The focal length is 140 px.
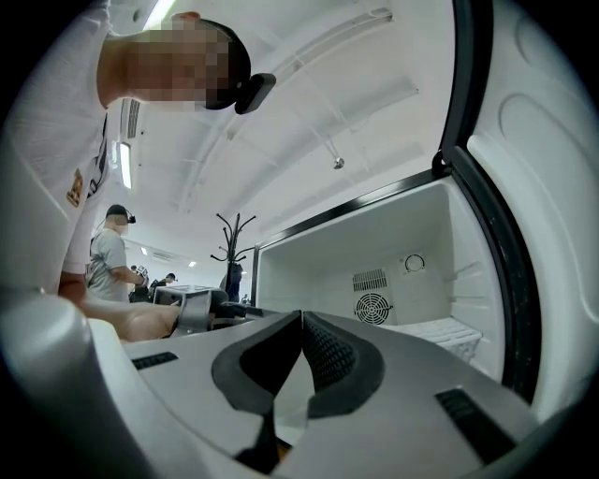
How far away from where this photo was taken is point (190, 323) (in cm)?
10.0

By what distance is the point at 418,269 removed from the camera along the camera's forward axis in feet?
0.91

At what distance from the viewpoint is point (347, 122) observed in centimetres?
212.2

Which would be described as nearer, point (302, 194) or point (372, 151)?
point (372, 151)

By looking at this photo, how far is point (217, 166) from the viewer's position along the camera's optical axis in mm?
2893

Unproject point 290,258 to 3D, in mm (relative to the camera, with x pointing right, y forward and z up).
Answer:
(-26, 356, -44)

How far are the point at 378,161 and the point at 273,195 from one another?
9.697 ft

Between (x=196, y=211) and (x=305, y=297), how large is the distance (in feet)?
18.33

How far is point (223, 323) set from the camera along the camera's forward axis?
5.06 inches

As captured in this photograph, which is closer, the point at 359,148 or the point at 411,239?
the point at 411,239

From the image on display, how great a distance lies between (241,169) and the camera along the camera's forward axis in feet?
10.23

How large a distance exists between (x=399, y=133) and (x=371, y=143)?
2.161 feet

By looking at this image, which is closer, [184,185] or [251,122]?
[251,122]

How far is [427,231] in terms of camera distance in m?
0.23

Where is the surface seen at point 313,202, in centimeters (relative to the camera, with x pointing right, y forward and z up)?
(38.1, 425.5, 119.8)

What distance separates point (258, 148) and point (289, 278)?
3.23 m

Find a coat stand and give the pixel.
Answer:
(234, 234)

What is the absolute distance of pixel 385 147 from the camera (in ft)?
8.22
